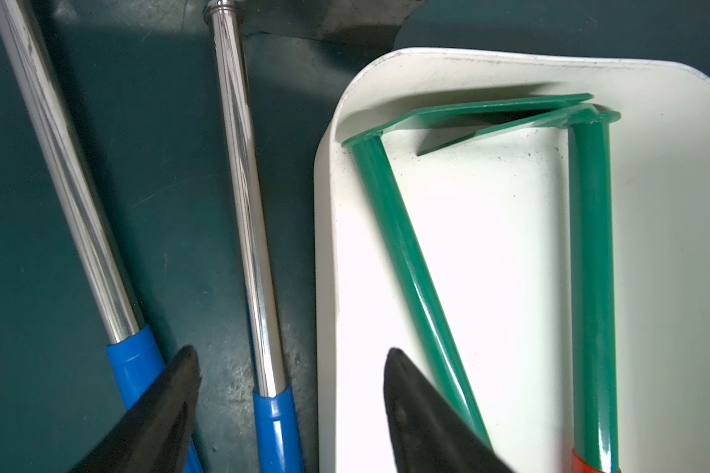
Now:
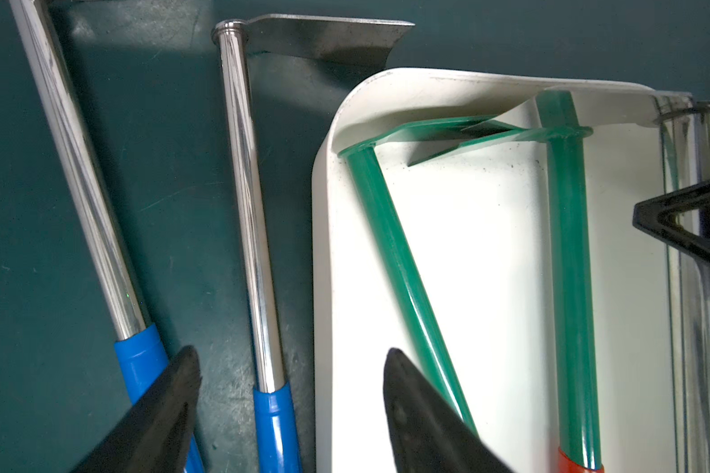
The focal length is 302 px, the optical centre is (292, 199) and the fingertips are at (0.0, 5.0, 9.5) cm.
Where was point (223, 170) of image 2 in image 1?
[218, 162]
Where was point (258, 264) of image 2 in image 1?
[257, 261]
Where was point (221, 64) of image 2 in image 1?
[214, 47]
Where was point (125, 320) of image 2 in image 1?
[117, 323]
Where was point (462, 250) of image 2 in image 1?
[474, 245]
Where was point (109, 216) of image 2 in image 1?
[97, 213]
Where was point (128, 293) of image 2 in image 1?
[119, 294]
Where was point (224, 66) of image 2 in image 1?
[218, 48]
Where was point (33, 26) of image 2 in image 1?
[8, 7]
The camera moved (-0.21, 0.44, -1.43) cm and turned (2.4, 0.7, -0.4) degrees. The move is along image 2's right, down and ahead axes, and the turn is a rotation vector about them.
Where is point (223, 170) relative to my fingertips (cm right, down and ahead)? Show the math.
Match in image 1: (218, 162)
Lens distortion: small
Without the rotation = (218, 162) rotated by (-2.4, -0.7, 0.4) degrees = (215, 174)
Parallax in x = 215 − 223 = -8 px, too small to triangulate
Estimated depth ≈ 22.9 cm
Right of the camera ≈ -5.2 cm
Down from the camera ≈ -2.0 cm
From the fingertips = (right, down, depth) − fingertips = (-5.2, -2.0, 22.9) − (0.0, 5.0, 9.5) = (-5.2, -7.0, 13.4) cm
Between the fingers? no
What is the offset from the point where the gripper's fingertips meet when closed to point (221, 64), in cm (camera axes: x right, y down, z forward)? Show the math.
Match in image 1: (214, 47)
Lens distortion: small
Without the rotation = (214, 47) rotated by (-2.4, -0.7, 0.4) degrees = (213, 62)
Parallax in x = 213 − 221 = -8 px, too small to triangulate
Estimated depth ≈ 21.5 cm
Right of the camera ≈ -5.0 cm
Down from the camera ≈ -9.0 cm
From the fingertips = (right, down, depth) − fingertips = (-5.0, -9.0, 21.5) − (0.0, 5.0, 9.5) = (-5.0, -14.0, 12.0) cm
Between the fingers? no
